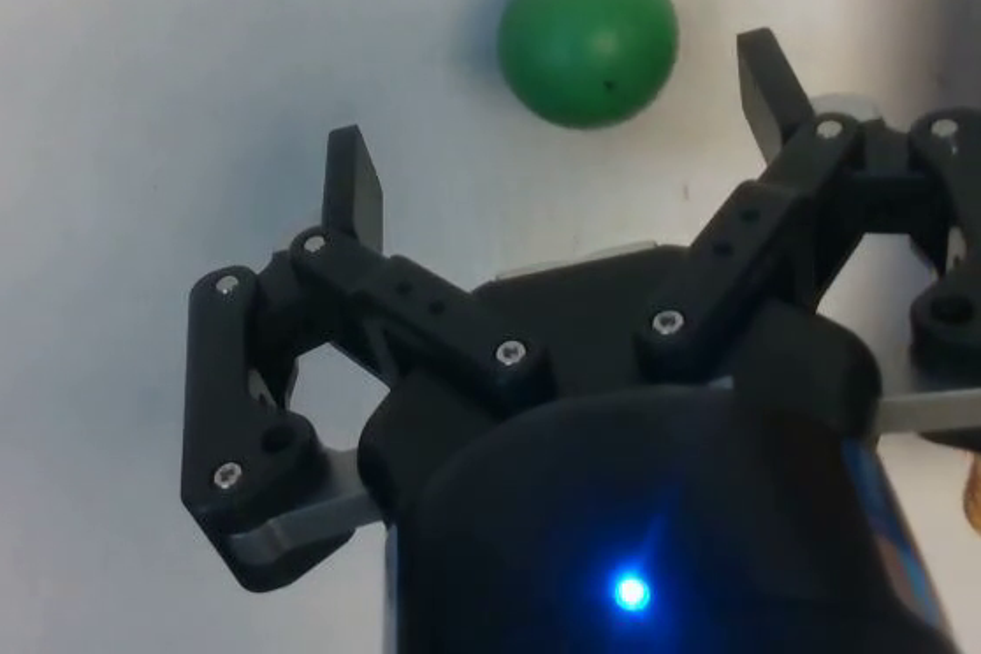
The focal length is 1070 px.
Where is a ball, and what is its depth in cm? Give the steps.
Pixel: (586, 36)
Opposite edges: (496, 36), (677, 36)
Size in the image = 677 - 496 = 181 px
Physical size ~ 4.3 cm
Distance from the camera = focal length * physical size / size in the image = 1070 * 4.3 / 181 = 25.4 cm
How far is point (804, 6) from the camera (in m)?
0.280
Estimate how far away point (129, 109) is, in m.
0.308
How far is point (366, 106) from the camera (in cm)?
30.4
